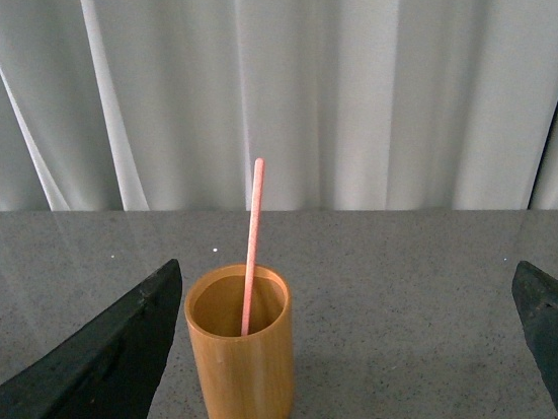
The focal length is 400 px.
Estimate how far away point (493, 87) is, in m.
0.545
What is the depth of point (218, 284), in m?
0.332
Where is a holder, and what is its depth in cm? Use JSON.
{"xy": [240, 348], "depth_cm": 27.4}
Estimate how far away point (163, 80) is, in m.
0.551
